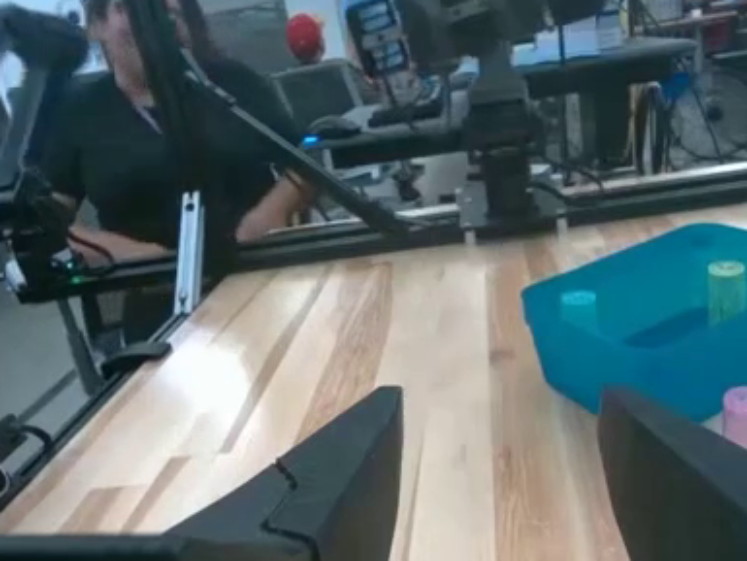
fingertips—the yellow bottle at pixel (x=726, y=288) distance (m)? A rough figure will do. Around 0.35m.
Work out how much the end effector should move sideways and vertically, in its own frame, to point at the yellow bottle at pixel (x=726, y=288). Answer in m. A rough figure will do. Right: 0.17m, down: 0.08m.
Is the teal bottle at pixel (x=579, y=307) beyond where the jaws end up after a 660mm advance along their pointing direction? No.
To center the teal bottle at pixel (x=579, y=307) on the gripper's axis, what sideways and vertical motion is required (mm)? Right: 75mm, down: 90mm.
